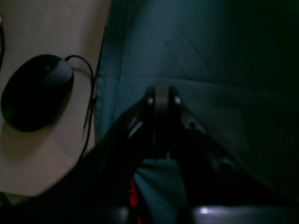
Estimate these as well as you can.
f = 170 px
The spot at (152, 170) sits 22 centimetres from the camera.
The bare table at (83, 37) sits 25 centimetres from the camera.
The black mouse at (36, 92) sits 22 centimetres from the camera.
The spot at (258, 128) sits 22 centimetres from the camera.
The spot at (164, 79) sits 24 centimetres from the camera.
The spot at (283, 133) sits 21 centimetres from the camera.
